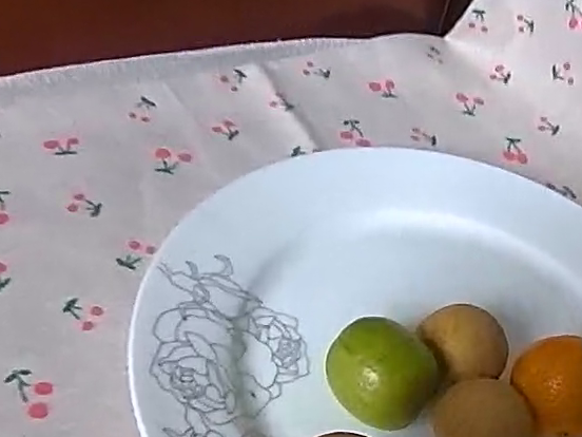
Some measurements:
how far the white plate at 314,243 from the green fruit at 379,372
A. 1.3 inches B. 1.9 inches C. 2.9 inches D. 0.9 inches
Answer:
C. 2.9 inches
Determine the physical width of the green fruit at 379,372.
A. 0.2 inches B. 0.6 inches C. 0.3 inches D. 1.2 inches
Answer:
D. 1.2 inches
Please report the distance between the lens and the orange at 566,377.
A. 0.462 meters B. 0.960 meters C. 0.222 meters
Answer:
C. 0.222 meters
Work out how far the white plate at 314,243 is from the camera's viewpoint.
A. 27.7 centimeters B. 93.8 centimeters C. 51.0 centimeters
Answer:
A. 27.7 centimeters
